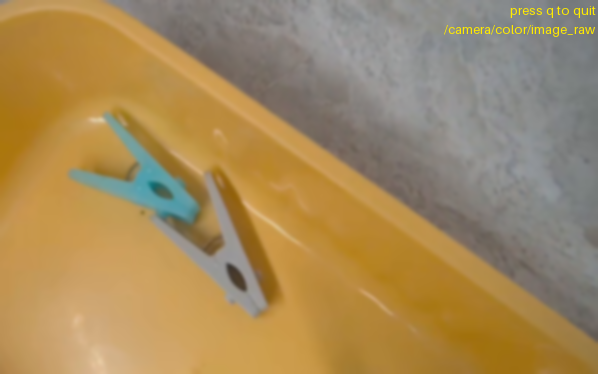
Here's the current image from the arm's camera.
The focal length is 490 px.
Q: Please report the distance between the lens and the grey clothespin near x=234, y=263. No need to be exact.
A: ~19 cm
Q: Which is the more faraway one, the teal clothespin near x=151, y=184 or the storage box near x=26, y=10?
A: the teal clothespin
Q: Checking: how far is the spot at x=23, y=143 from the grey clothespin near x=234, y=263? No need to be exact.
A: ~10 cm
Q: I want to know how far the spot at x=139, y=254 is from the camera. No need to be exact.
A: ~20 cm
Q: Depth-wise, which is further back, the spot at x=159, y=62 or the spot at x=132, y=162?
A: the spot at x=132, y=162
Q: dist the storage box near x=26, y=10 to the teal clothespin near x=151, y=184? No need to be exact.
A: ~8 cm
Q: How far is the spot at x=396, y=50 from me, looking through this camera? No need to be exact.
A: ~23 cm
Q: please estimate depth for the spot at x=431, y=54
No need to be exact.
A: ~23 cm
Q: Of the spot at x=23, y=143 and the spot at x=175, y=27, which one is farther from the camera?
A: the spot at x=175, y=27
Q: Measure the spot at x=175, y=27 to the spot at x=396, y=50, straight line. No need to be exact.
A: ~10 cm
